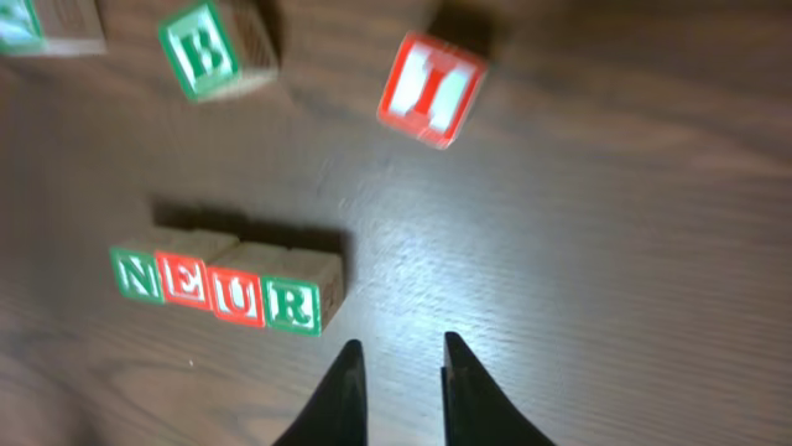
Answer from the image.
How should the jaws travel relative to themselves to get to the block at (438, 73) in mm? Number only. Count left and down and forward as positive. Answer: -16, -60, 74
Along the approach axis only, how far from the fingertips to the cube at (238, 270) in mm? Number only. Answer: 95
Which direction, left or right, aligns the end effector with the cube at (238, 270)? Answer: left
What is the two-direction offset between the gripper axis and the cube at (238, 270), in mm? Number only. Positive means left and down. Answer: 75, 32
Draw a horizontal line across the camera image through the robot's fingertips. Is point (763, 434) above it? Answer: no
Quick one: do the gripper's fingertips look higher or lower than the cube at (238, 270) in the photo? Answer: lower
